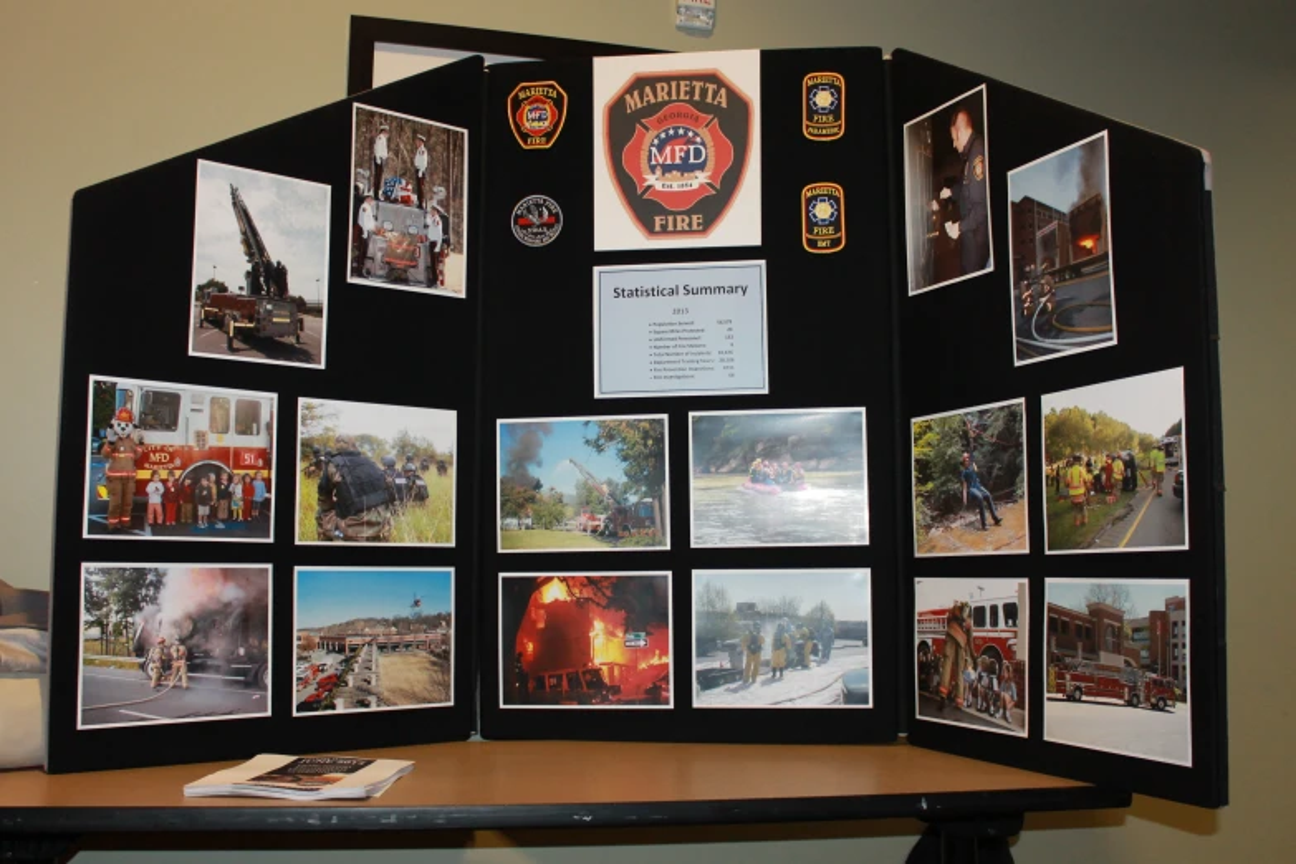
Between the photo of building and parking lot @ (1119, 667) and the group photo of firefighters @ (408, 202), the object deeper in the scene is the group photo of firefighters.
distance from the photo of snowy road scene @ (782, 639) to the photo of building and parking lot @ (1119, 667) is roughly 0.51m
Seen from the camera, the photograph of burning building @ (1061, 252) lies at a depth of 2.04m.
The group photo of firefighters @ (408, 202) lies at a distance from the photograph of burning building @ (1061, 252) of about 0.96m.
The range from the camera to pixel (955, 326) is 2.18m.
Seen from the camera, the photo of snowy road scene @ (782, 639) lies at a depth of 2.23m.
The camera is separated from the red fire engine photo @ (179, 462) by 2.06m.
